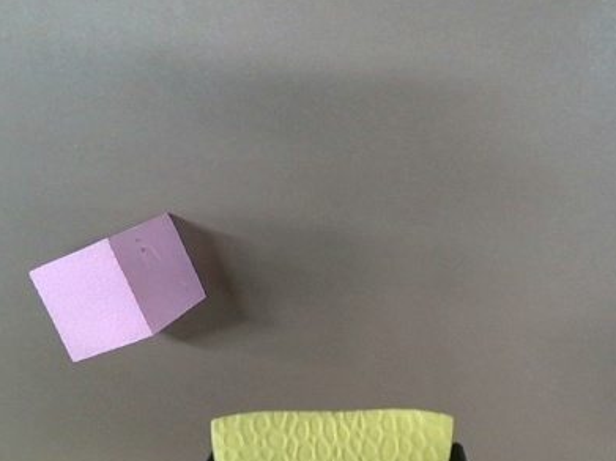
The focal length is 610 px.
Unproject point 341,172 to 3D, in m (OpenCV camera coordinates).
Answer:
(0.020, -0.034, 0.357)

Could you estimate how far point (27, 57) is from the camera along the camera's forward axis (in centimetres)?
40.9

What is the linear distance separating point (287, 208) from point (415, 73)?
110mm

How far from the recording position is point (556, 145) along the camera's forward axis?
0.313m

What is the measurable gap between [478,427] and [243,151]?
22.2cm

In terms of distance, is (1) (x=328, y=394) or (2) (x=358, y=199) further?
(1) (x=328, y=394)

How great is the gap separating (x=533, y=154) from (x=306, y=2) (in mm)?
150

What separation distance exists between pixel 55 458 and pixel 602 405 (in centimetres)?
40.1

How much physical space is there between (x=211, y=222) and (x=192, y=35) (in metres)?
0.112

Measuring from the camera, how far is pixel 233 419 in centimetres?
14.1

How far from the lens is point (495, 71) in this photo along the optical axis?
0.316 meters

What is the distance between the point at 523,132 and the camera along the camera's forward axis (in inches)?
12.50

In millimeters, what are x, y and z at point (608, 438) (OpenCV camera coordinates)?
(178, 124, 339)

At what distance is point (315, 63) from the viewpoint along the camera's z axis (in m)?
0.348

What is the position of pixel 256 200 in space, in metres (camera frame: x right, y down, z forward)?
(-0.031, -0.018, 0.379)

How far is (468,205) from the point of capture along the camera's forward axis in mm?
336

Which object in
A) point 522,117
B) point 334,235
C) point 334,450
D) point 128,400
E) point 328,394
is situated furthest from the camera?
point 128,400

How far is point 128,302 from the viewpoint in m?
0.348

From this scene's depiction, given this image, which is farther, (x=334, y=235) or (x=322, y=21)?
(x=334, y=235)

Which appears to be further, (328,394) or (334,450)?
(328,394)

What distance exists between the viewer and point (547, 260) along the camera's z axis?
32.8 centimetres

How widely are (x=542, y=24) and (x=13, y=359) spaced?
42.9 cm

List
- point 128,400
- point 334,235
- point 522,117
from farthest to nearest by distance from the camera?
point 128,400
point 334,235
point 522,117
